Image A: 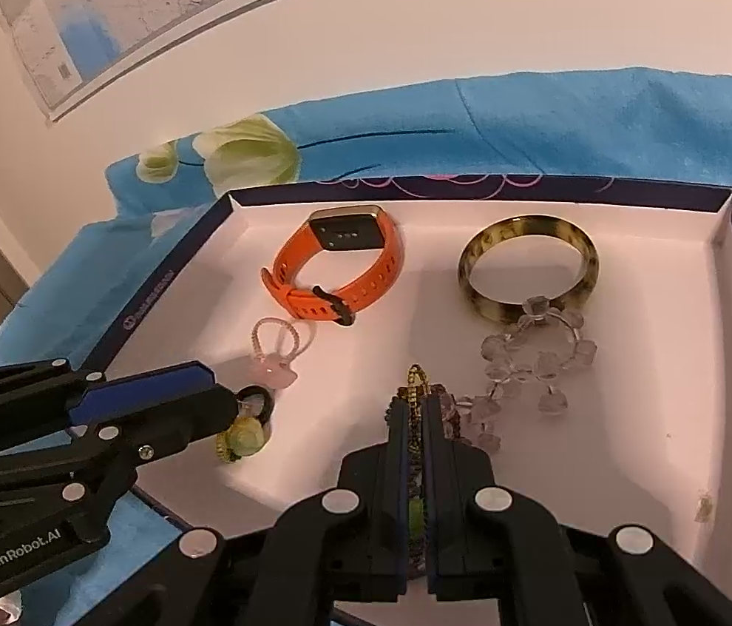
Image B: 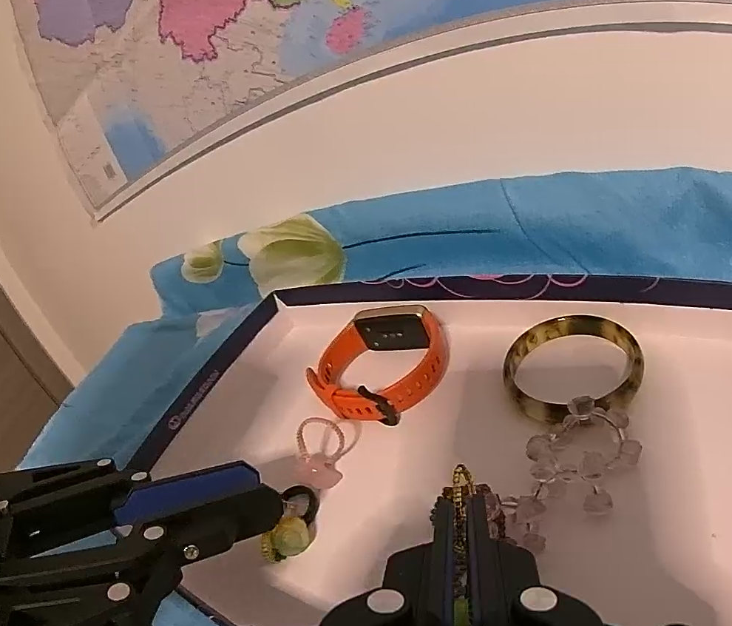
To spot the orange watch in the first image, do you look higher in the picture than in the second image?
yes
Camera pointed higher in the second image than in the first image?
yes
